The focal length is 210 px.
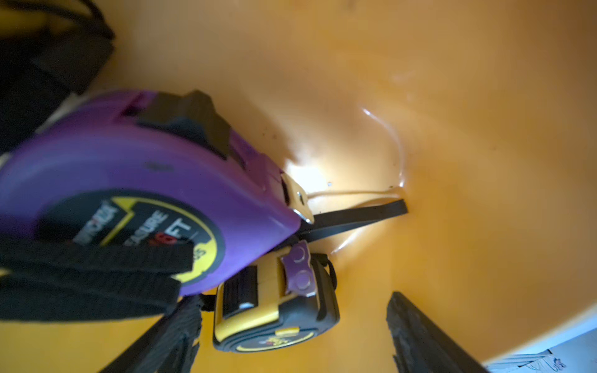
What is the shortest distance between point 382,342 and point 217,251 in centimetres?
10.2

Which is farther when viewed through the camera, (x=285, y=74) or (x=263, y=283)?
(x=263, y=283)

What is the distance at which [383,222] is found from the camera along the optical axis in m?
0.12

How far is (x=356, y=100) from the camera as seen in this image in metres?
0.08

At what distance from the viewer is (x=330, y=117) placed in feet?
0.26

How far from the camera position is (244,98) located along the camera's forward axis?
0.07 metres

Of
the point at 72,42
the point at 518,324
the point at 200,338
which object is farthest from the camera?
the point at 200,338

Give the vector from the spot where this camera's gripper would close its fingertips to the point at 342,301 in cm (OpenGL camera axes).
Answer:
(2.9, -1.8, -3.6)

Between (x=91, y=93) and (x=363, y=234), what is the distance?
0.13 metres

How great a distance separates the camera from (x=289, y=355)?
0.13 meters

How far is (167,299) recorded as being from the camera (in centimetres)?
6.1

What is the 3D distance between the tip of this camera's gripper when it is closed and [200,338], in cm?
7.2

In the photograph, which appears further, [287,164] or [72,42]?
[287,164]

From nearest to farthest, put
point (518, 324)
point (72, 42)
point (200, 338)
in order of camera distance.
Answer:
point (72, 42) → point (518, 324) → point (200, 338)

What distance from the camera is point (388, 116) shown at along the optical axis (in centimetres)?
8.2

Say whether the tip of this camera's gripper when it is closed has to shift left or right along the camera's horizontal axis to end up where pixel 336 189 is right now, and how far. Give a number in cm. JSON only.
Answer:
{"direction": "right", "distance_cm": 2.0}

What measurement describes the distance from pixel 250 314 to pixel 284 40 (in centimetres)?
9.6

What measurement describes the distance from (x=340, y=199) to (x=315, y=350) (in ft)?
0.31

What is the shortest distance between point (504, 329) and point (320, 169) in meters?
0.09

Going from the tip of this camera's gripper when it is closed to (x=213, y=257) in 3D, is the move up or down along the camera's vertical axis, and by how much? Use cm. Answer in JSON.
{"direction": "up", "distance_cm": 2.8}

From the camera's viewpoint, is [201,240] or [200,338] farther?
[200,338]

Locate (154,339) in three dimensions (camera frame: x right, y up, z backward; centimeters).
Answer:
(-4.5, -4.6, -6.6)

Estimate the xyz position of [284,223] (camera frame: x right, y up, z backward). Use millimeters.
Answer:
(-3, -12, -65)

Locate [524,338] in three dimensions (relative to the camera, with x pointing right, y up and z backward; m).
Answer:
(0.083, -0.052, -0.075)

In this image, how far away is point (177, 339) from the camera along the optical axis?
0.08 metres

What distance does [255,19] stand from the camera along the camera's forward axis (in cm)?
6.1
